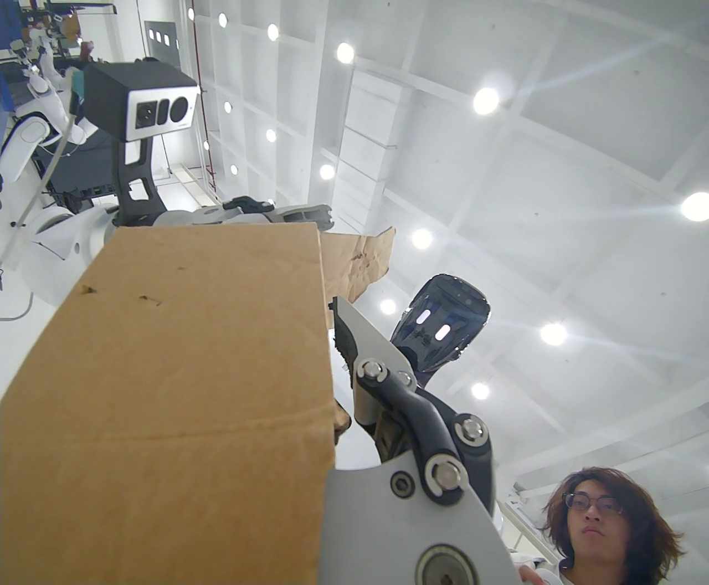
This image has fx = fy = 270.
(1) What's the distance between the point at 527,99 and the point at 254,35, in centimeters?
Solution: 560.9 centimeters
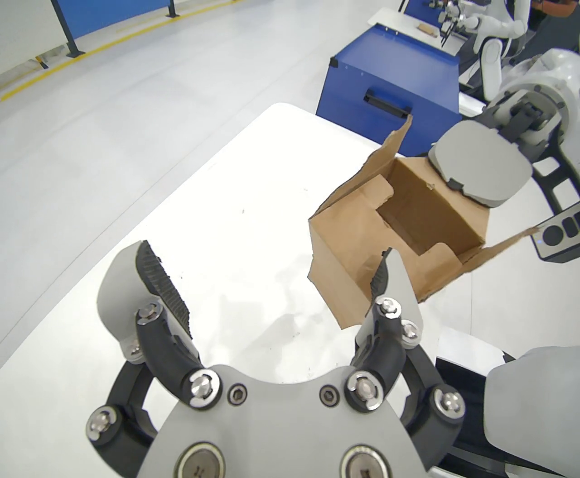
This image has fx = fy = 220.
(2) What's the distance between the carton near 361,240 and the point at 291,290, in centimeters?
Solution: 26.7 centimeters
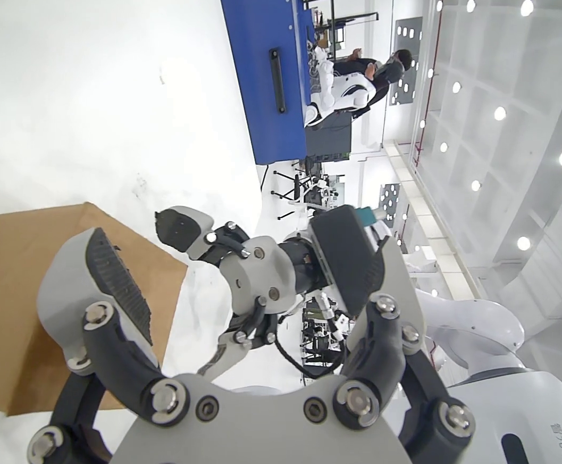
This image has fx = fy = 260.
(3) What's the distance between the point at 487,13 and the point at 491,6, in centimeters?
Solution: 11.7 centimeters
